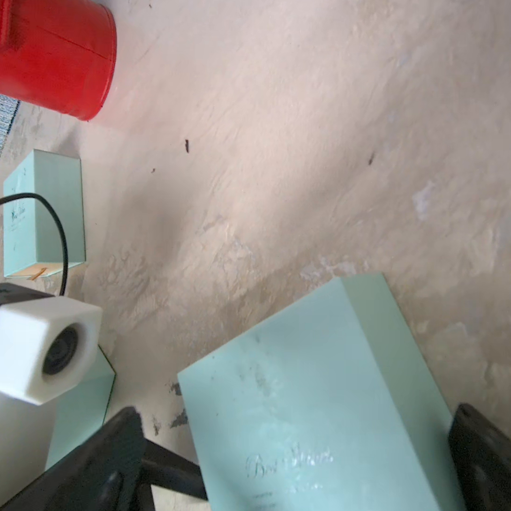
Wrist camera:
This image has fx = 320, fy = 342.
* **camera depth of the box at x=319, y=413:** 10 cm
